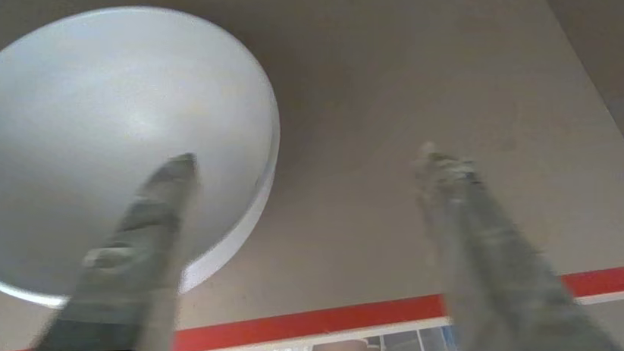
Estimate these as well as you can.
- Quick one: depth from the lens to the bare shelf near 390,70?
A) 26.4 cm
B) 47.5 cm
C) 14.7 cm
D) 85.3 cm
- A) 26.4 cm
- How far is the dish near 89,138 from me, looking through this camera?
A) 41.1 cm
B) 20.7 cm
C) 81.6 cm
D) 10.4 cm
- B) 20.7 cm
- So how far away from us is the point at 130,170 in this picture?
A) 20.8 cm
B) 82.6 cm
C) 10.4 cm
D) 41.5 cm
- A) 20.8 cm
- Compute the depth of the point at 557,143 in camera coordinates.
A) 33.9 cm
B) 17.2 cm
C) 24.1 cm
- C) 24.1 cm
